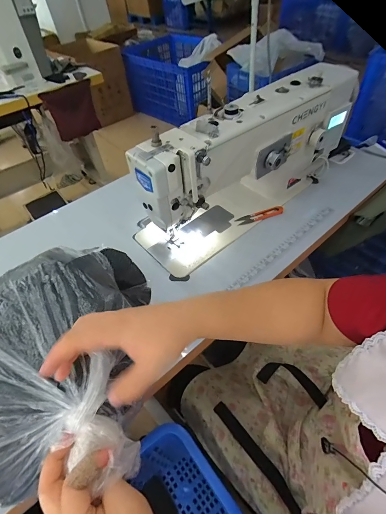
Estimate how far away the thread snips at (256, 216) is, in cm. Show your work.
Edge pixels: (236, 222), (283, 207)
Physical size ≈ 11.9 cm
Size in pixels = √((283 - 236)² + (222 - 207)²) = 49 px
Focal length ≈ 280 px
Depth = focal length · physical size / size in pixels = 280 · 11.9 / 49 = 68.0 cm
